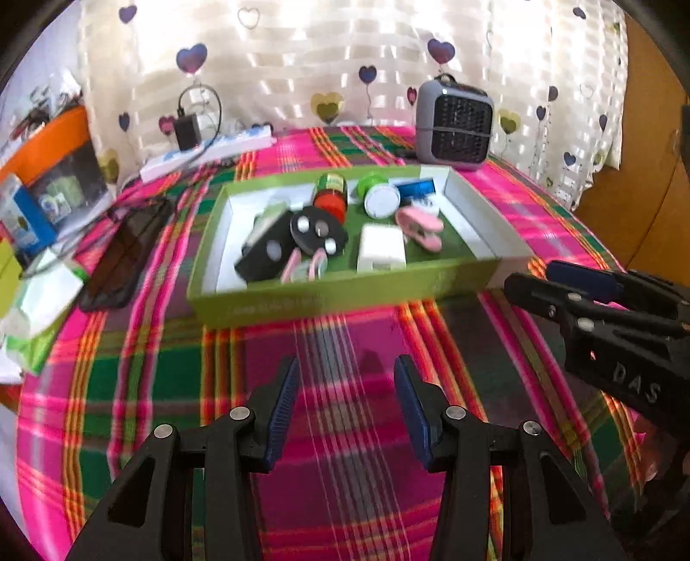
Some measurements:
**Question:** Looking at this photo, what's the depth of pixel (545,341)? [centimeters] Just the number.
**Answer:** 15.3

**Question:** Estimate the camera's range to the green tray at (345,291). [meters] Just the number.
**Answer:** 0.152

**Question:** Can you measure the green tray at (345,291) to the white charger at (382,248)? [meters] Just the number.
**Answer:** 0.047

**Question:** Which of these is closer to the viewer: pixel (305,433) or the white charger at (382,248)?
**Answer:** pixel (305,433)

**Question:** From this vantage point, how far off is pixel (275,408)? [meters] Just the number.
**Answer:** 0.081

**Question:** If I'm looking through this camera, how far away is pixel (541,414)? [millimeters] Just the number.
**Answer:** 119

